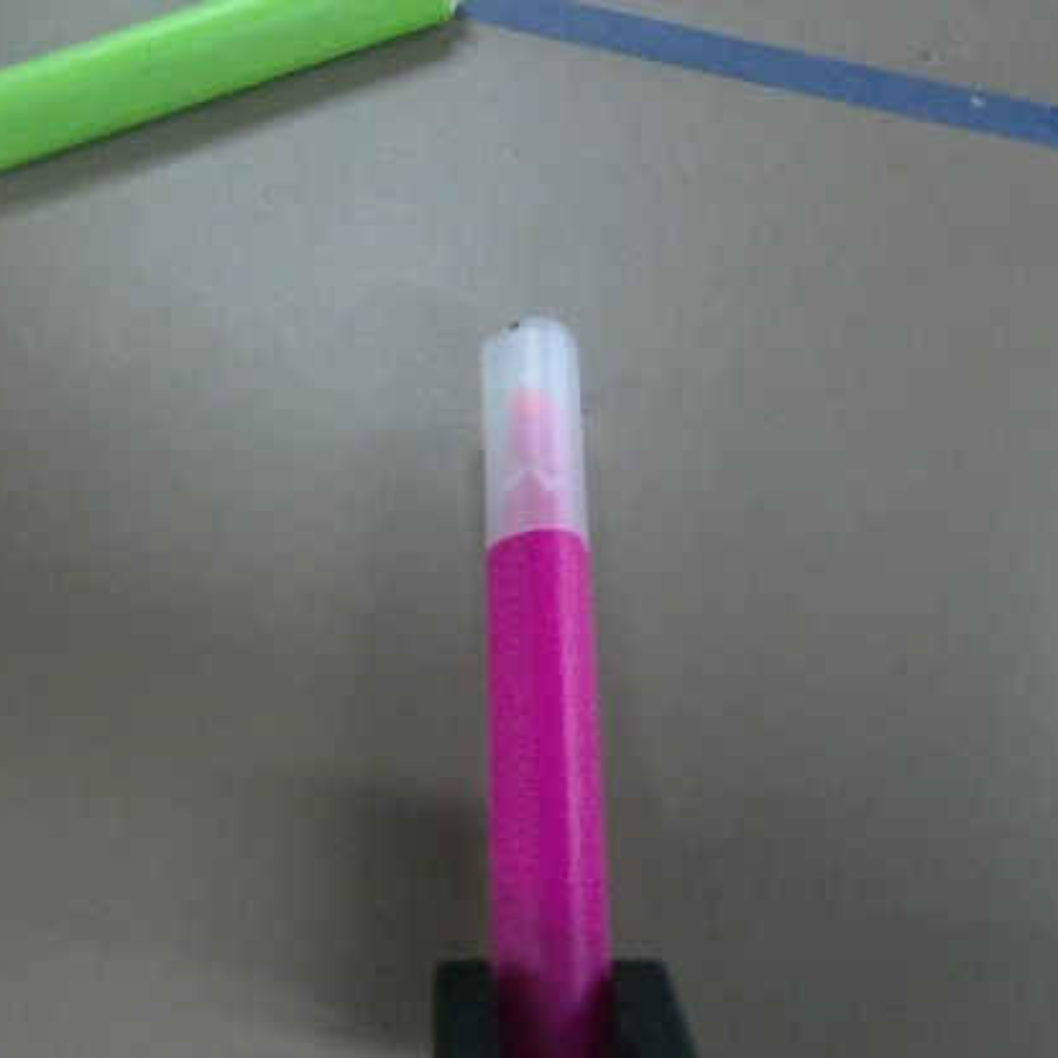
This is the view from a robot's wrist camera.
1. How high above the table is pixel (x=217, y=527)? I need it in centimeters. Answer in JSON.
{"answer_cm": 0.0}
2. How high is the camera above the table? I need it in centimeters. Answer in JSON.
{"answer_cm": 18.1}
